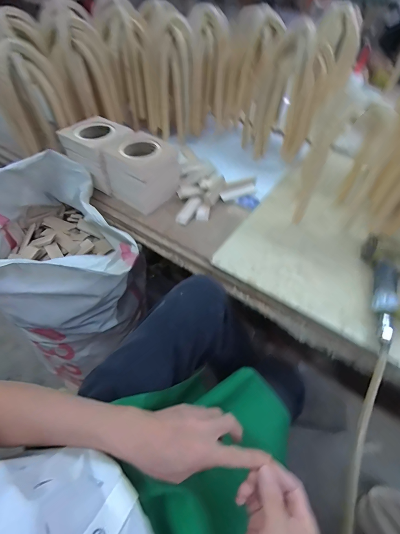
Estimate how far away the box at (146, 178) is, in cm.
64.0
